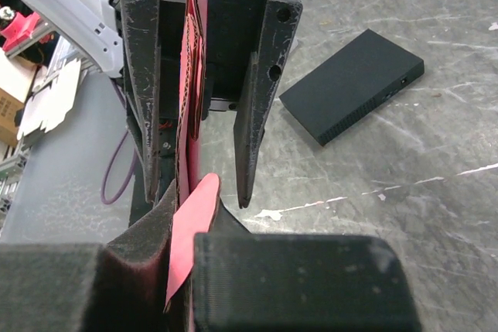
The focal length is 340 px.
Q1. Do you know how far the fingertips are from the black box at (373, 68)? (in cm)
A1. 38.2 centimeters.

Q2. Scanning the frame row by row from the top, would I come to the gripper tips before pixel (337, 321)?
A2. Yes.

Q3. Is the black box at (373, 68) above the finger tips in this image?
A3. Yes.

